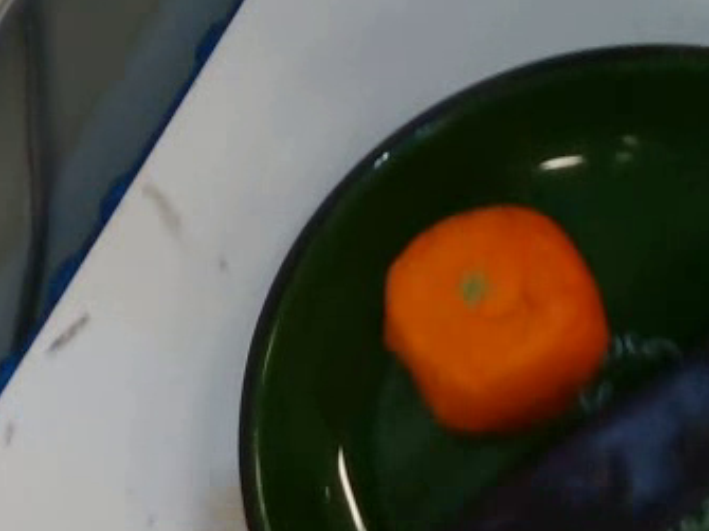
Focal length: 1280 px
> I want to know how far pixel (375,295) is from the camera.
407 millimeters
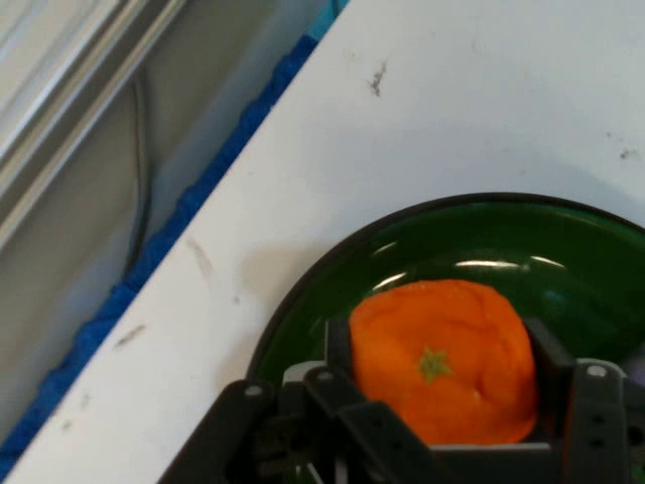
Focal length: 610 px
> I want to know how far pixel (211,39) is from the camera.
540 millimeters
